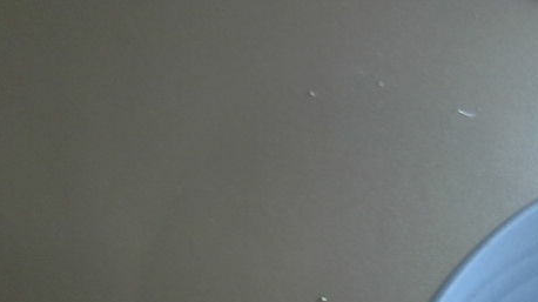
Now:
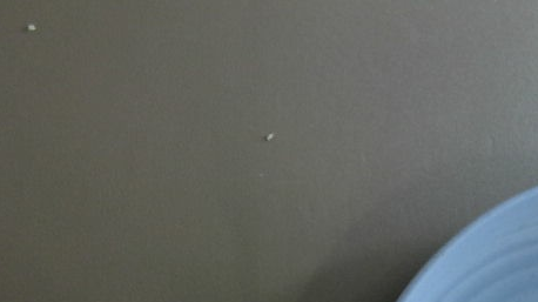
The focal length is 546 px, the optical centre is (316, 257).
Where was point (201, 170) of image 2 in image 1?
out of view
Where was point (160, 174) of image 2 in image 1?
out of view
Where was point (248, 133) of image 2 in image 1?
out of view
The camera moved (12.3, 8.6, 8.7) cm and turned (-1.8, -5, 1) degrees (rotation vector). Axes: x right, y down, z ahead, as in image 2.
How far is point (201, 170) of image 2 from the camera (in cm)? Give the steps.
In image 1: out of view, so can't triangulate
Depth by eye ~ 18.1 cm
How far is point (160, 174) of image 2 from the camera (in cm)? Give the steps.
In image 1: out of view, so can't triangulate
Depth by eye ~ 17.7 cm
